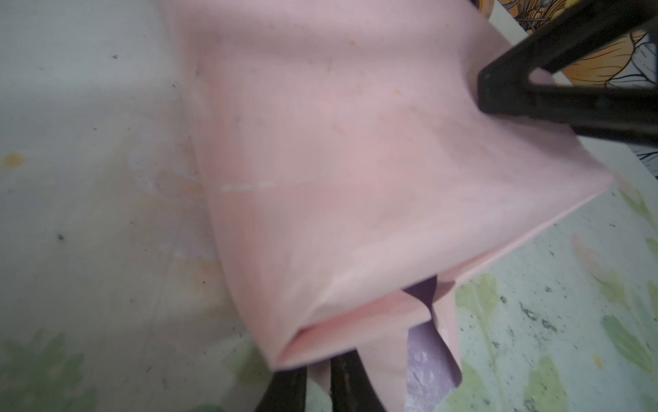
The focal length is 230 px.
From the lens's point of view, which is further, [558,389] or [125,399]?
[558,389]

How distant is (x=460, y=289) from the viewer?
0.475 ft

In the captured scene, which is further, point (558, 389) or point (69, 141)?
point (558, 389)

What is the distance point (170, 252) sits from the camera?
0.102m

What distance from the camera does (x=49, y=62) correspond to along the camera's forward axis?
0.384ft

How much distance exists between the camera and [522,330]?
0.148 m

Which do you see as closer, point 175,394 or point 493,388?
point 175,394

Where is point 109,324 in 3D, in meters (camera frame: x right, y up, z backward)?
(-0.079, -0.044, -0.086)

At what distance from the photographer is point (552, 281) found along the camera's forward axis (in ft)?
0.581

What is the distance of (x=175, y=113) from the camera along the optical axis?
129 millimetres

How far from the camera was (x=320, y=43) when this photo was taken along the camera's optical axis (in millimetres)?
67

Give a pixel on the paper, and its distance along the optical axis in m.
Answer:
[355, 143], 0.057 m

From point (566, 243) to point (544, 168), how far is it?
0.201 meters

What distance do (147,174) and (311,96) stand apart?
0.097m

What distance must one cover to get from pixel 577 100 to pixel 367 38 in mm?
67

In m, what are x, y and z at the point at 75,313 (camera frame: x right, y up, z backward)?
(-0.089, -0.039, -0.085)

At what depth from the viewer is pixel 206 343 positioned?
3.67 inches

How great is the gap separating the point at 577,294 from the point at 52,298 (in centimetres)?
31.6
